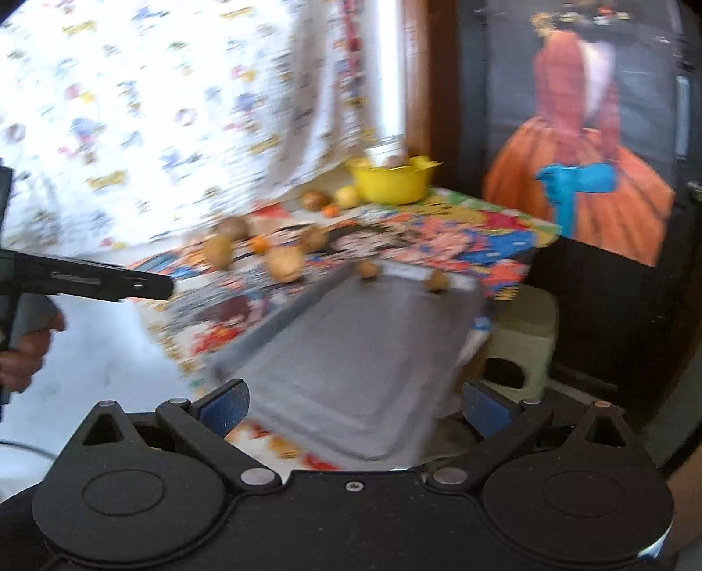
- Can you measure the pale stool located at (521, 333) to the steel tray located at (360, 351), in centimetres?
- about 63.6 centimetres
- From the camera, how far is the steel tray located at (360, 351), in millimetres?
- about 316 millimetres
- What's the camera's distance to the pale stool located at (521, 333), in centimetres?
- about 78.1 centimetres
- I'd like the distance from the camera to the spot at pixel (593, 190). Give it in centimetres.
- about 71.7 centimetres
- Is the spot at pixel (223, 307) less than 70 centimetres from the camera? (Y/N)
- Y
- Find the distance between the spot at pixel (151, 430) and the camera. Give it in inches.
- about 2.8 inches
